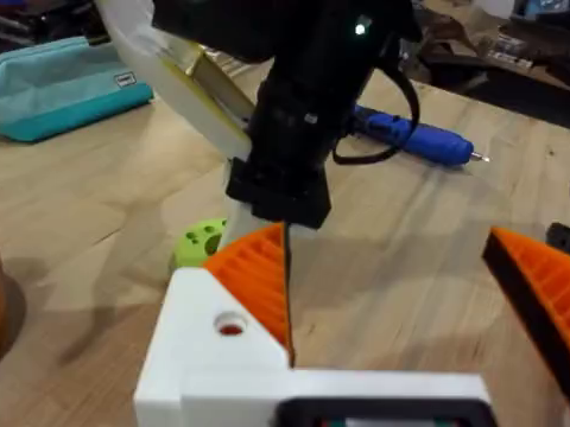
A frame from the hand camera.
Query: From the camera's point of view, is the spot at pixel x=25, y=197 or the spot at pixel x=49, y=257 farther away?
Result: The spot at pixel x=25, y=197
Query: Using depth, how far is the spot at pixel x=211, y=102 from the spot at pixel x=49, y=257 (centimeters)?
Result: 23.3 centimetres
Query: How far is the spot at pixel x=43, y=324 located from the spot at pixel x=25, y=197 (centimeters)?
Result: 17.2 centimetres
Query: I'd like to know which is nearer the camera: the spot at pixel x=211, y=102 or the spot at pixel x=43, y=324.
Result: The spot at pixel x=211, y=102
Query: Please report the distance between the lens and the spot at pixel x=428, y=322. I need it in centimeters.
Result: 38.0 centimetres
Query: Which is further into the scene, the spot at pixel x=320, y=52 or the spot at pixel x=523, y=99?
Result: The spot at pixel x=523, y=99
